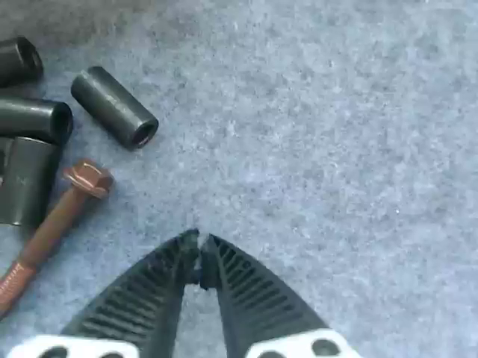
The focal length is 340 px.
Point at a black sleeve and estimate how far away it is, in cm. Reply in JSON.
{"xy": [113, 106], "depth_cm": 13.4}
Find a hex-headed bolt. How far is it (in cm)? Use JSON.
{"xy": [55, 224], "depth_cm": 12.6}
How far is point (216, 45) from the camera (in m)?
0.149
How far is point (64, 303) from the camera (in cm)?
13.5
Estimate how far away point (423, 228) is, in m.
0.136
